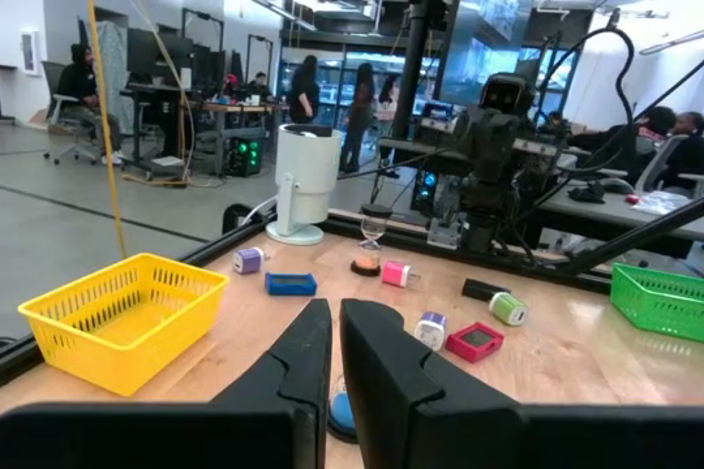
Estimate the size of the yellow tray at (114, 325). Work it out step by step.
True span ≈ 16.3 cm
Edges: (48, 361), (226, 284)
Span in the image = sqrt((226 - 48)^2 + (361 - 284)^2) = 194 px
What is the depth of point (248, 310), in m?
0.483
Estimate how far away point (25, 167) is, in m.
4.088
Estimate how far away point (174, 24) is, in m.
4.564
